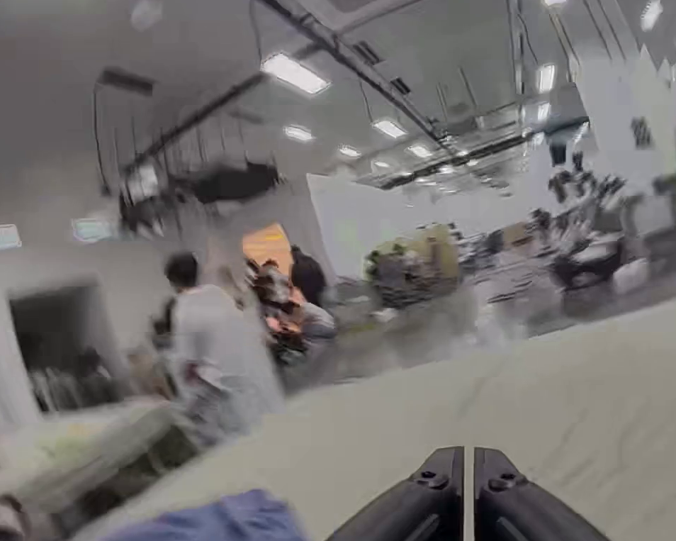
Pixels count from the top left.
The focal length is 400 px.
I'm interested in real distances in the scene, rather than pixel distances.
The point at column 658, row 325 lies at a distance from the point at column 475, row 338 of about two hundred seventy-four centimetres.
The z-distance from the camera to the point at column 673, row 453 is thirty-four centimetres.
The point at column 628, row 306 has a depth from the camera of two hundred twenty-six centimetres.
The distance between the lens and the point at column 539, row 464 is forty-nine centimetres.
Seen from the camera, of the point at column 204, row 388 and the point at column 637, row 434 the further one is the point at column 204, row 388.
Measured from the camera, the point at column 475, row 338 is three hundred thirty-nine centimetres away.
